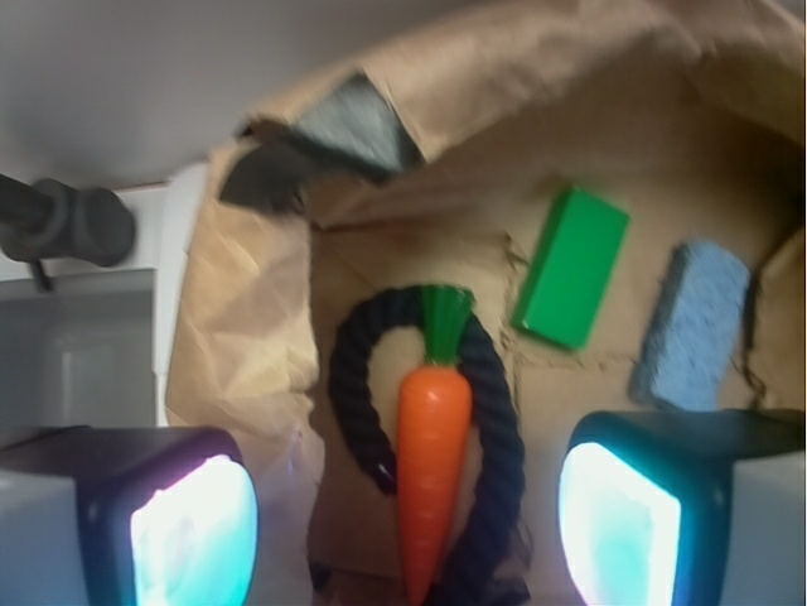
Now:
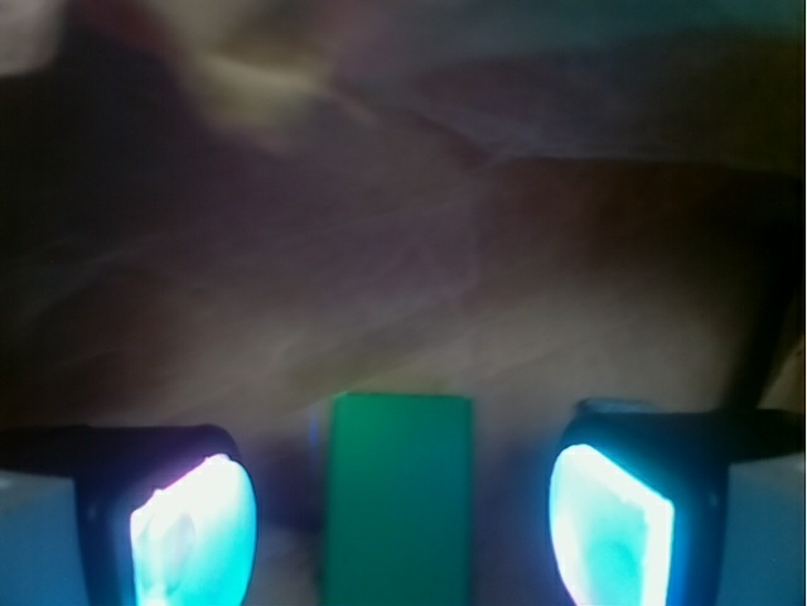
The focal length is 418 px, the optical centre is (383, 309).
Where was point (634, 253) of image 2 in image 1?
[728, 184]
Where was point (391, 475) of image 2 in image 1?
[584, 236]
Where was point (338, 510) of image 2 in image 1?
[557, 241]
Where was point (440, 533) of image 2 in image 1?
[597, 270]
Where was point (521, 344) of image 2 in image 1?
[656, 208]
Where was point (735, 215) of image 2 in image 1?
[784, 185]
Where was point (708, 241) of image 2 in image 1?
[766, 193]
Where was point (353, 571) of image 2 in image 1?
[555, 270]
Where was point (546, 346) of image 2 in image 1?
[668, 214]
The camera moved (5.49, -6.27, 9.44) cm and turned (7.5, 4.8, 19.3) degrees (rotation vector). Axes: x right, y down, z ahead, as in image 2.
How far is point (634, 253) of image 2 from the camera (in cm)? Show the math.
Same point in image 1: (728, 184)
Lens distortion: too large to triangulate
Depth by eye ≈ 9.3 cm
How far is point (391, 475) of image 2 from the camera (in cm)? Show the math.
Same point in image 1: (584, 236)
Lens distortion: small
With the camera's turn undone = (584, 236) rotated by (-7.5, -4.8, -19.3) degrees = (515, 239)
Disparity in y = 239 - 475 = -236 px
Pixels from centre = 239 - 309 = -70 px
Depth = (focal length * move down - pixels from centre * move ahead) / disparity = (418 * (-6.27) - (-70) * 9.44) / (-236) = (-2620.86 - (-660.8)) / (-236) = -1960.06 / (-236) = 8.3 cm
